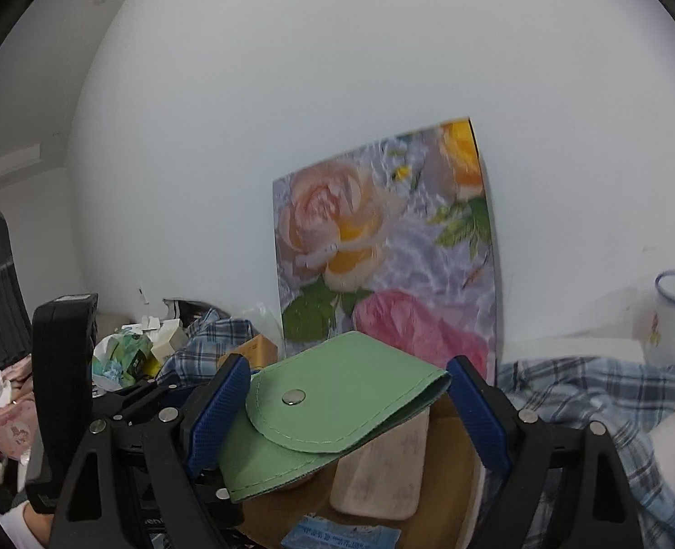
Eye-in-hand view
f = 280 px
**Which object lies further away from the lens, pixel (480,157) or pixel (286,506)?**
Pixel (480,157).

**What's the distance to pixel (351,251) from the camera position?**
0.336 metres.

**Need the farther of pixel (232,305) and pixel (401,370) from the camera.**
Pixel (232,305).

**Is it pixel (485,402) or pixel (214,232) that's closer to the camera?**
Pixel (485,402).

